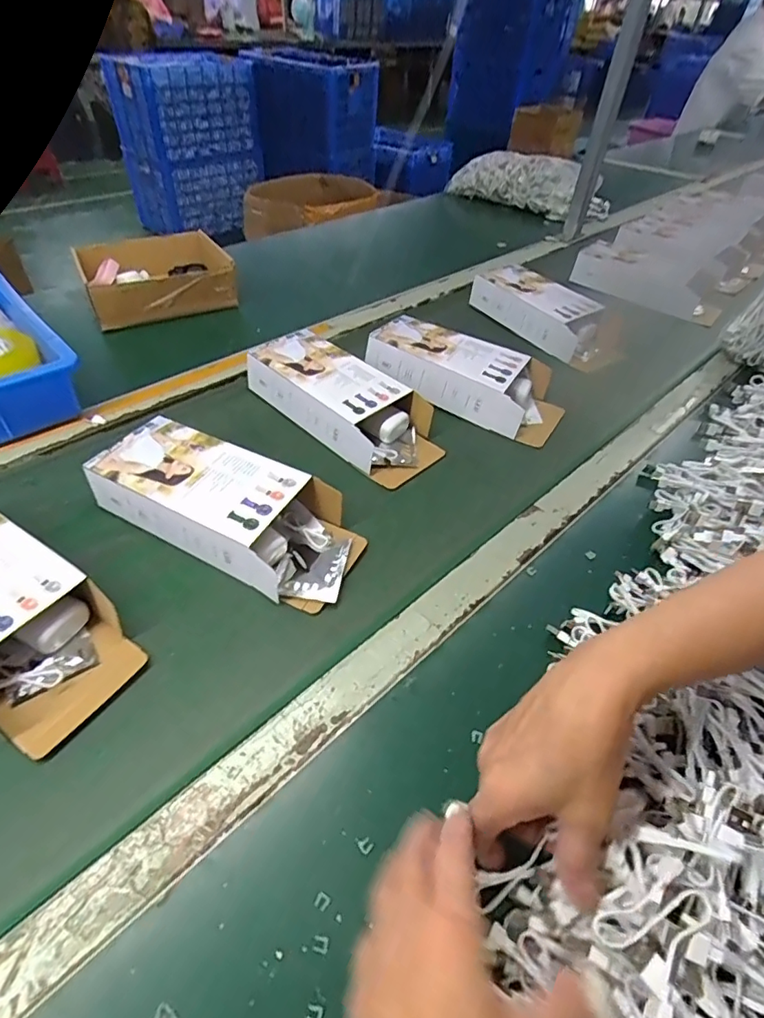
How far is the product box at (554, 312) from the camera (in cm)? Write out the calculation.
Edges: (472, 282), (620, 357)
Actual size ≈ 26.2 cm
Size in pixels = √((620 - 472)² + (357 - 282)²) = 166 px
Focal length ≈ 520 px
Distance = focal length · actual size / size in pixels = 520 · 26.2 / 166 = 82.1 cm
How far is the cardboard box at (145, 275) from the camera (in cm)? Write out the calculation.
Edges: (86, 291), (234, 263)
Actual size ≈ 23.8 cm
Size in pixels = √((234 - 86)² + (291 - 263)²) = 151 px
Distance = focal length · actual size / size in pixels = 520 · 23.8 / 151 = 82.0 cm
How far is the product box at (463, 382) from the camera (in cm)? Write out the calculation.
Edges: (367, 340), (564, 414)
Actual size ≈ 27.3 cm
Size in pixels = √((564 - 367)² + (414 - 340)²) = 210 px
Distance = focal length · actual size / size in pixels = 520 · 27.3 / 210 = 67.6 cm
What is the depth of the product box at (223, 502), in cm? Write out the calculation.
Edges: (84, 463), (337, 602)
Actual size ≈ 27.5 cm
Size in pixels = √((337 - 84)² + (602 - 463)²) = 289 px
Distance = focal length · actual size / size in pixels = 520 · 27.5 / 289 = 49.5 cm
